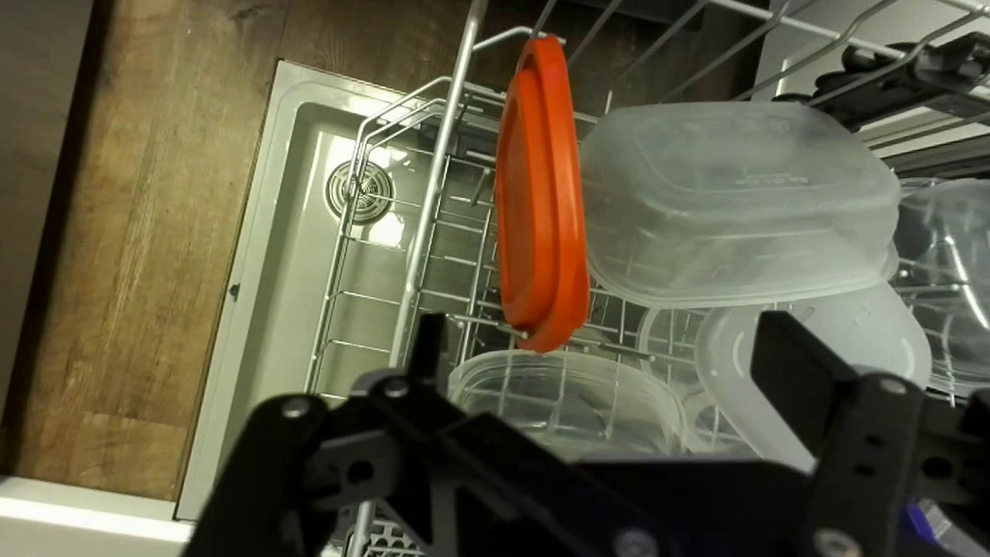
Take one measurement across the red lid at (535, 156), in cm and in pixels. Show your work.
True size ≈ 15.8 cm
Opposite edges: (528, 40), (549, 350)
Size in the image = √((549 - 528)² + (350 - 40)²) = 311 px
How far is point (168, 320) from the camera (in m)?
0.882
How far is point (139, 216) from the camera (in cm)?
86.9
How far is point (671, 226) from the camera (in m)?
0.305
